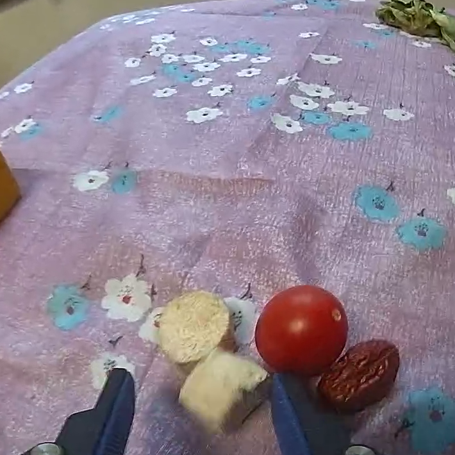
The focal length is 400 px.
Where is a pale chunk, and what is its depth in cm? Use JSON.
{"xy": [224, 391], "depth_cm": 11.3}
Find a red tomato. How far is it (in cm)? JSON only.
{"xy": [301, 329], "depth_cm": 11.5}
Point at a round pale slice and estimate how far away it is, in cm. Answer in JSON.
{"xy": [195, 327], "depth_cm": 13.7}
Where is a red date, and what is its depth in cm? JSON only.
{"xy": [360, 375], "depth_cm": 11.3}
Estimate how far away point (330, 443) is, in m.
0.080
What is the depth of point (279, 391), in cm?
10.5
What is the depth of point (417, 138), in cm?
19.8
